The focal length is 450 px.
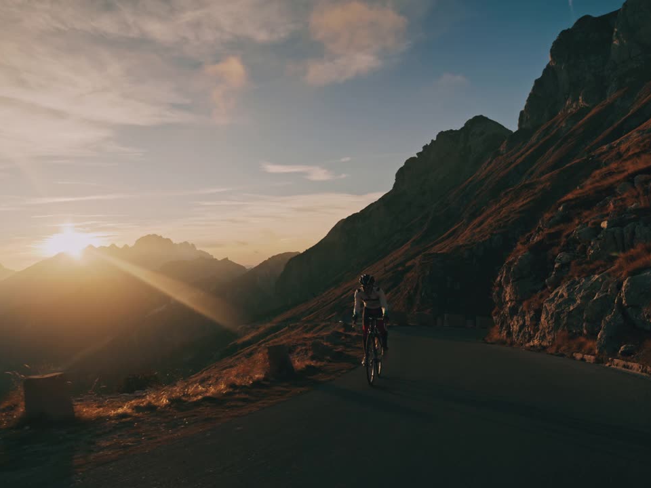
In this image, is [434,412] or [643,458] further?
[434,412]

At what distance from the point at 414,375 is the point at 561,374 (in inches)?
147

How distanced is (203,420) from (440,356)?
34.4 feet

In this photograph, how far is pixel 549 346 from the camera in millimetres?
16787

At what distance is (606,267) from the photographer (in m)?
16.4

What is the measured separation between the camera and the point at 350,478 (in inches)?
203

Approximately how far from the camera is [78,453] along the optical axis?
6.88 meters

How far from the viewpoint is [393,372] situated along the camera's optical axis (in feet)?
43.8

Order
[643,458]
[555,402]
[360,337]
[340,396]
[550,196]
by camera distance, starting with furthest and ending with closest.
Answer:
1. [550,196]
2. [360,337]
3. [340,396]
4. [555,402]
5. [643,458]

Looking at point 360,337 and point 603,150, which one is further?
point 603,150

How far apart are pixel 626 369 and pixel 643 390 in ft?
9.98

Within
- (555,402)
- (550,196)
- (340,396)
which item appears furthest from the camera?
(550,196)

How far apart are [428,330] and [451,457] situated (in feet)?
94.8

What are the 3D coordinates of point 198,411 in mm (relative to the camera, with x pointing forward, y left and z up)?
(9656, 2747, -3634)

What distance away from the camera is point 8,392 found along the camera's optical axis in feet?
37.2

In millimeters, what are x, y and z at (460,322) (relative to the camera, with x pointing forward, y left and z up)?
(44502, -13427, -7876)

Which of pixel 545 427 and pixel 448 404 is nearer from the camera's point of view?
pixel 545 427

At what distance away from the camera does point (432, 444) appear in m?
6.24

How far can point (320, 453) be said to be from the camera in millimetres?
6066

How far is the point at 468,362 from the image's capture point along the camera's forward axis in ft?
47.5

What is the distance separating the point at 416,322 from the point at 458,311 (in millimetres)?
13307

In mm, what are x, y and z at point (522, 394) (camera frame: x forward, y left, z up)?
(9346, -4123, -3142)

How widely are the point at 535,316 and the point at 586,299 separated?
157 inches
